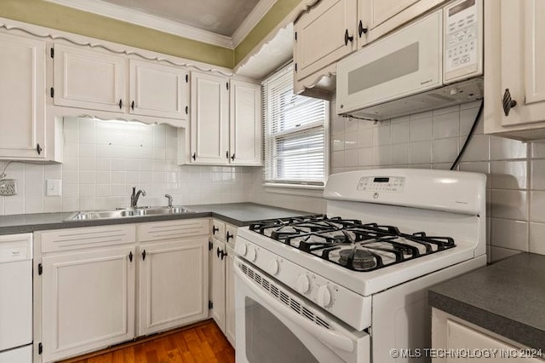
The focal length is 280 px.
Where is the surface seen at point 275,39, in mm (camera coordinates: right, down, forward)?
(22, -1025, 2025)

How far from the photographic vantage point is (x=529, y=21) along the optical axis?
753 millimetres

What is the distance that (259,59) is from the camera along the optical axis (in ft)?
7.68

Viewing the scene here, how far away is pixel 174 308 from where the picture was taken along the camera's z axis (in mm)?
2100

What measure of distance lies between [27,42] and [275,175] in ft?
6.71

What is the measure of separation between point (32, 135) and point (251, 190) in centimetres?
182

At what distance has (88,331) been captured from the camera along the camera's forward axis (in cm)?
184

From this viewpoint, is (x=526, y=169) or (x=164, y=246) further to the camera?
(x=164, y=246)

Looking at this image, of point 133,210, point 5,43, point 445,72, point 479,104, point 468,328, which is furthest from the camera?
point 133,210

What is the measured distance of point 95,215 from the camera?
2254 mm

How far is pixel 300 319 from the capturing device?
2.79ft

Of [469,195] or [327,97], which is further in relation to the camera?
[327,97]

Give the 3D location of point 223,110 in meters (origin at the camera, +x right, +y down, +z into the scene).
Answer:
(-0.45, -0.66, 2.58)

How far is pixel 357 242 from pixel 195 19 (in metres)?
2.29

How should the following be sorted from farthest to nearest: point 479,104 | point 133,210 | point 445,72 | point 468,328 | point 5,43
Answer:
point 133,210
point 5,43
point 479,104
point 445,72
point 468,328

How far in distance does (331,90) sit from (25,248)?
6.84ft

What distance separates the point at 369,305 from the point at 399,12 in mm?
1086

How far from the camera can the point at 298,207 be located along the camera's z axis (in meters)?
2.26

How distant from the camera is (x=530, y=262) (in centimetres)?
93

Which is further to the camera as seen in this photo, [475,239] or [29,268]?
[29,268]

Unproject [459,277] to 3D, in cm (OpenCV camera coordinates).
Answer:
(54, 28, 81)

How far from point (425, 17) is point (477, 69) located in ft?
0.98

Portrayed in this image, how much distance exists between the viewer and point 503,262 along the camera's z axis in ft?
3.06
